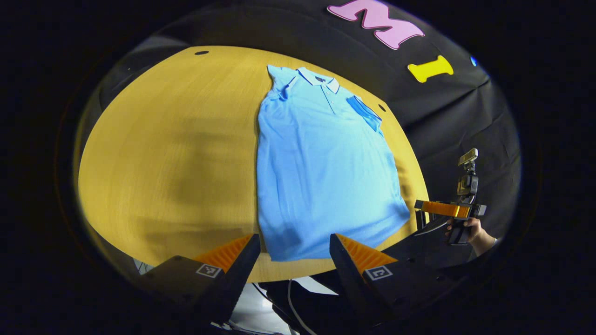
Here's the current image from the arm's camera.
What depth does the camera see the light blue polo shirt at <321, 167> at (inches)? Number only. 10.0
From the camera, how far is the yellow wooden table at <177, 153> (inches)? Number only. 6.3
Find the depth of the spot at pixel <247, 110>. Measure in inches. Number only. 9.6
